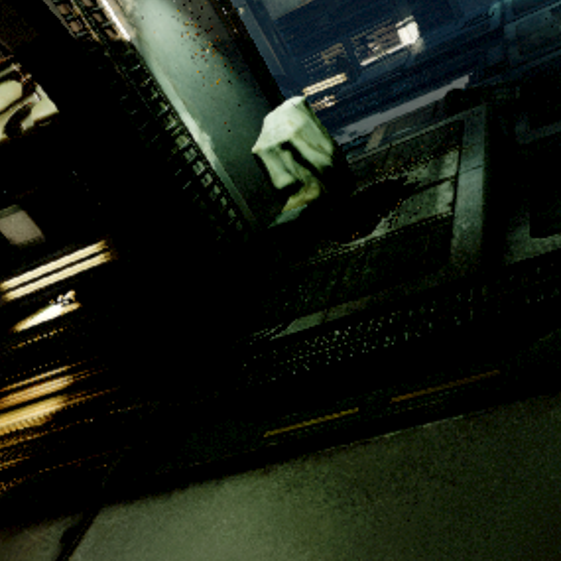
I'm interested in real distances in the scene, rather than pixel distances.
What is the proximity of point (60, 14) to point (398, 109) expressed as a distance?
32.0 ft

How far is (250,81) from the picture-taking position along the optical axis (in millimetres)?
6937

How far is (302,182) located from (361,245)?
1114 millimetres

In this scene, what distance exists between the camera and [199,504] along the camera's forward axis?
339 cm

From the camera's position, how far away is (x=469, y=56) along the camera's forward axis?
12756 millimetres

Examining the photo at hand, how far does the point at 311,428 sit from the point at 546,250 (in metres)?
1.75

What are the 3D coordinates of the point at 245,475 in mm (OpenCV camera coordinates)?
(-150, 1008, 3379)

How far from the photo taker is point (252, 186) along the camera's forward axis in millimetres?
6278

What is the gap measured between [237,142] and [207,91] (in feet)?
1.73

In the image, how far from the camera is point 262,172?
6.09 m

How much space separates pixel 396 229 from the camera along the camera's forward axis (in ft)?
16.2

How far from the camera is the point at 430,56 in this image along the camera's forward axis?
1343 cm

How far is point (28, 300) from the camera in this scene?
275 inches

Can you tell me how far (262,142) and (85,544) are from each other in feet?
11.9

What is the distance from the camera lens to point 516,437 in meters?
2.52

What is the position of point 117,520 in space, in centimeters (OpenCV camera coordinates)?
(-84, 130, 369)

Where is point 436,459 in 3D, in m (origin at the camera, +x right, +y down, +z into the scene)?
(0.69, 0.79, 2.69)

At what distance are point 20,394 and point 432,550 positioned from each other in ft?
15.7
